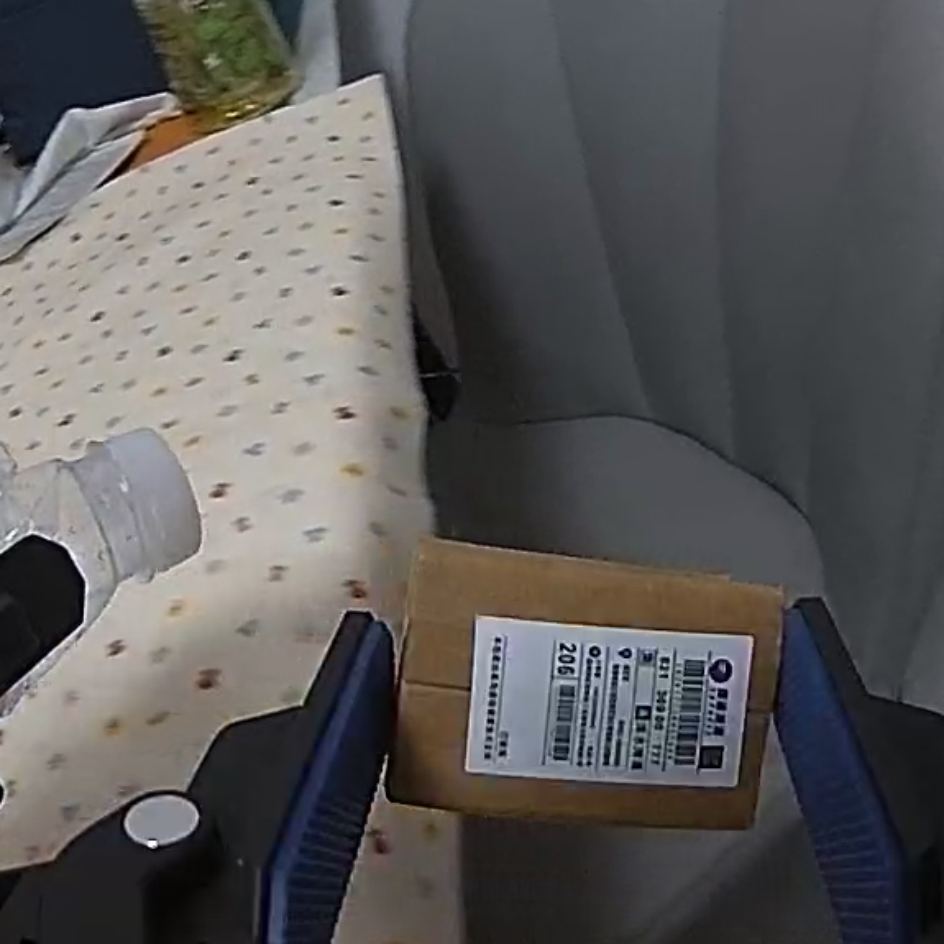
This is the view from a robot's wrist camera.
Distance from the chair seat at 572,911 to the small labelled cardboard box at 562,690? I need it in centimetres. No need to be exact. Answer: About 47 cm.
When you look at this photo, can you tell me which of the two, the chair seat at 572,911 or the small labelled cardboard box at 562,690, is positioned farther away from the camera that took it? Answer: That would be the chair seat.
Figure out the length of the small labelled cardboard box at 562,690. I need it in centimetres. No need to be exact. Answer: About 4 cm.
